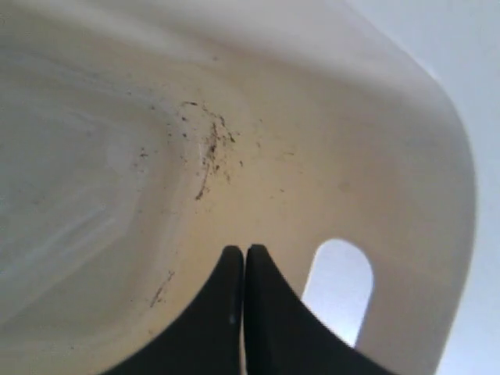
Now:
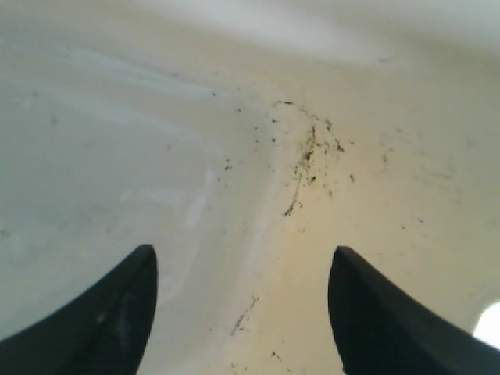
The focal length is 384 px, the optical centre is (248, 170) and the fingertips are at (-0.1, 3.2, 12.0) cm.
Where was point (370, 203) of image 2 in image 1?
[253, 181]
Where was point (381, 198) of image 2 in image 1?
[259, 175]
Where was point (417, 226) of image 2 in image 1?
[280, 195]
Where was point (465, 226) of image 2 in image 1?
[305, 188]
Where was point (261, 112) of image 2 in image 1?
[171, 110]
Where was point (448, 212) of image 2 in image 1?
[296, 180]
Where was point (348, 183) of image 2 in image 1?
[239, 168]
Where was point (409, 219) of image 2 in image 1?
[275, 191]
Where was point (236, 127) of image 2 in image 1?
[151, 123]
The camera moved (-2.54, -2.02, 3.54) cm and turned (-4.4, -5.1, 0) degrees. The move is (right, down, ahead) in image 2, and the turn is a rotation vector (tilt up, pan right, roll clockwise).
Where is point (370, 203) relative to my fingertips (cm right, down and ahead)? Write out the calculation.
Same point in image 1: (253, 181)
Lens distortion: small
Without the rotation = (253, 181) rotated by (4.4, 5.1, 0) degrees = (287, 151)
Disparity in x = 287 - 370 = -83 px
Pixels from centre = 287 - 248 = 39 px
Depth = (focal length * move right - pixels from centre * move ahead) / disparity = (384 * (-2.54) - 39 * 3.54) / (-83) = (-975.36 - 138.06) / (-83) = -1113.42 / (-83) = 13.4 cm
Right of the camera = (x - centre x) * depth / focal length = (370 - 248) * 13.4 / 384 = 4.3 cm
Down from the camera = (y - centre y) * depth / focal length = (203 - 170) * 13.4 / 384 = 1.2 cm
From the fingertips = (right, down, depth) - fingertips = (4.3, 1.2, 13.4) - (-0.1, 3.2, 12.0) = (4.4, -2.0, 1.4) cm
Between the fingers? no
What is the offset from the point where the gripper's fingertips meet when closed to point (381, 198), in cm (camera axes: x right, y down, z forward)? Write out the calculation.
Same point in image 1: (259, 175)
Lens distortion: small
Without the rotation = (259, 175) rotated by (4.4, 5.1, 0) degrees = (293, 145)
Disparity in x = 293 - 381 = -88 px
Pixels from centre = 293 - 248 = 45 px
Depth = (focal length * move right - pixels from centre * move ahead) / disparity = (384 * (-2.54) - 45 * 3.54) / (-88) = (-975.36 - 159.3) / (-88) = -1134.66 / (-88) = 12.9 cm
Right of the camera = (x - centre x) * depth / focal length = (381 - 248) * 12.9 / 384 = 4.5 cm
Down from the camera = (y - centre y) * depth / focal length = (198 - 170) * 12.9 / 384 = 0.9 cm
From the fingertips = (right, down, depth) - fingertips = (4.5, 0.9, 12.9) - (-0.1, 3.2, 12.0) = (4.6, -2.3, 0.9) cm
Between the fingers? no
